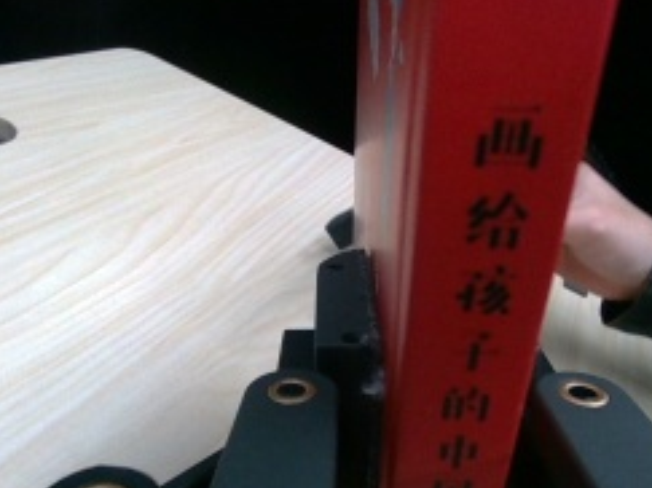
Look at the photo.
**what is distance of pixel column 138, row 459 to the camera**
~252 mm.

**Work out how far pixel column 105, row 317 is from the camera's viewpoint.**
~313 mm.

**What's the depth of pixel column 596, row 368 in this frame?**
~404 mm.

